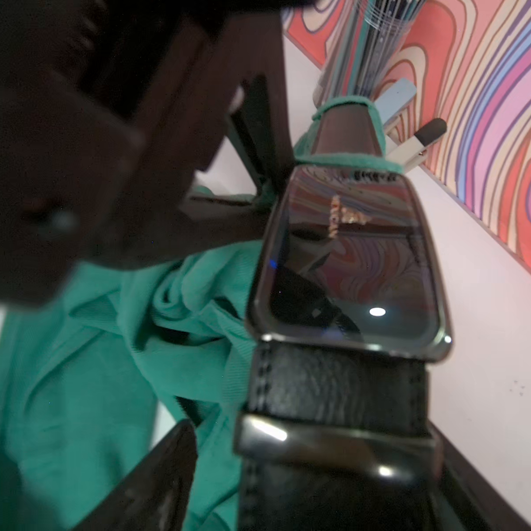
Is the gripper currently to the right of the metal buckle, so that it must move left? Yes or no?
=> No
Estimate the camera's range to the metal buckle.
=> Roughly 6.1cm.
